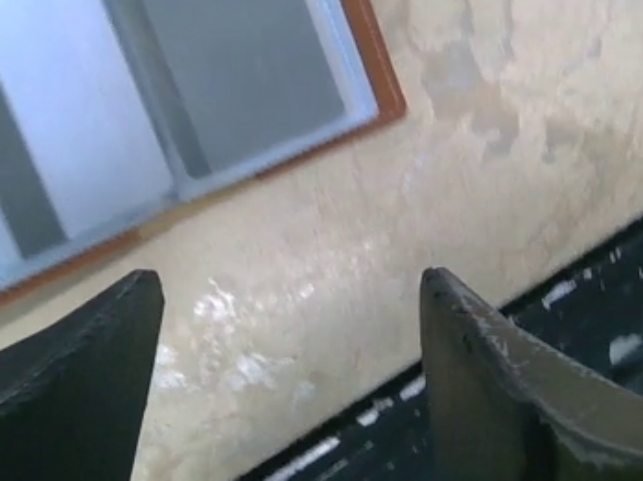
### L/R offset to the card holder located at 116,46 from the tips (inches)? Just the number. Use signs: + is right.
-2.0

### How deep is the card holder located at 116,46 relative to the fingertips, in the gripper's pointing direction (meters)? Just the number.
0.081

